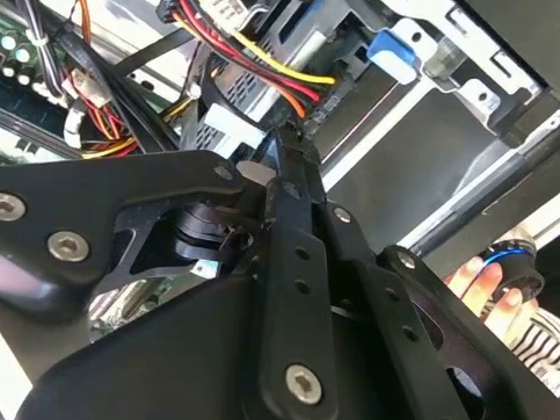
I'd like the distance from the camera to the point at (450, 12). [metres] 0.130 m
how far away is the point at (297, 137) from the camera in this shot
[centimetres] 15.4 cm
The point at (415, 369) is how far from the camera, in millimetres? 77 mm
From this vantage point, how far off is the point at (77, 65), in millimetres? 234 mm
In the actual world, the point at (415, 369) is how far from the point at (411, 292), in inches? 1.4 in
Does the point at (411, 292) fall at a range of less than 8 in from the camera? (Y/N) Y
